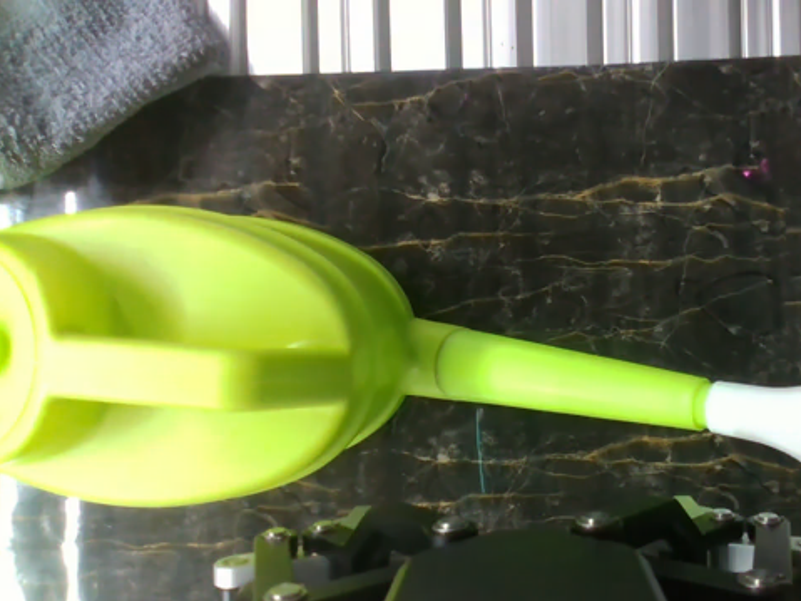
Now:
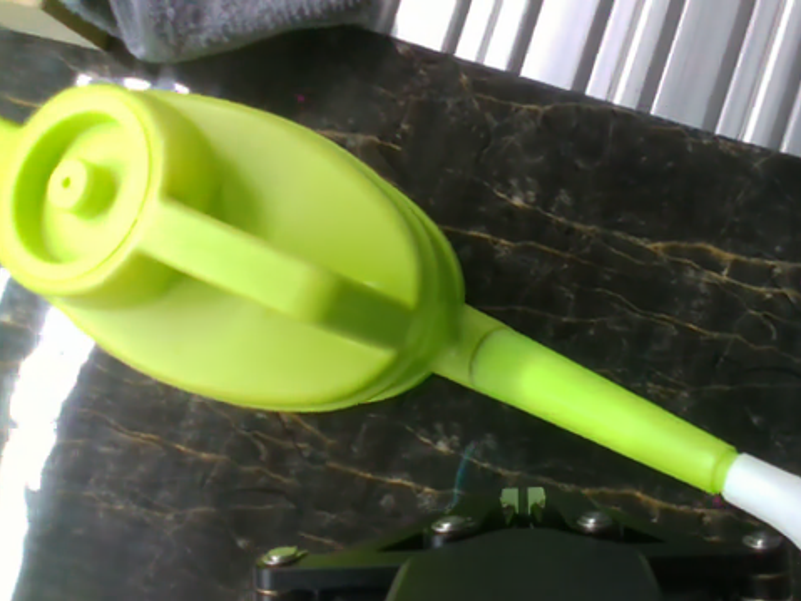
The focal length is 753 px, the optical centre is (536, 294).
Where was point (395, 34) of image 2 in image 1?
[252, 71]
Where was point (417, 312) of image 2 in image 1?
[355, 353]
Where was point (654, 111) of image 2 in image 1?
[537, 62]
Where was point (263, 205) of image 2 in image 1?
[164, 305]
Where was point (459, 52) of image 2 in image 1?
[322, 67]
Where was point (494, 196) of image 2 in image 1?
[408, 200]
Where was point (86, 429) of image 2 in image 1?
[97, 559]
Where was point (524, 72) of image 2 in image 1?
[395, 67]
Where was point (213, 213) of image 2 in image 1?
[116, 331]
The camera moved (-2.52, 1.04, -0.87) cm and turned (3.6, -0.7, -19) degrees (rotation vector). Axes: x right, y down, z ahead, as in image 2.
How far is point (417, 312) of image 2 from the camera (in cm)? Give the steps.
Match in image 1: (355, 353)
Lens distortion: small
With the camera's turn undone = (355, 353) rotated by (-3.6, 0.7, 19) degrees = (347, 339)
Disparity in x = 347 - 417 = -70 px
Pixels from centre = 347 - 536 = -189 px
Depth = (focal length * move right - pixels from centre * move ahead) / disparity = (753 * (-2.52) - (-189) * (-0.87)) / (-70) = (-1897.56 - 164.43) / (-70) = -2061.99 / (-70) = 29.5 cm
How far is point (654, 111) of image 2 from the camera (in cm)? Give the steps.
Match in image 1: (537, 62)
Lens distortion: small
With the camera's turn undone = (537, 62) rotated by (-3.6, 0.7, 19) degrees = (613, 126)
Disparity in x = 613 - 654 = -41 px
Pixels from centre = 613 - 536 = 77 px
Depth = (focal length * move right - pixels from centre * move ahead) / disparity = (753 * (-2.52) - 77 * (-0.87)) / (-41) = (-1897.56 - (-66.99)) / (-41) = -1830.57 / (-41) = 44.6 cm
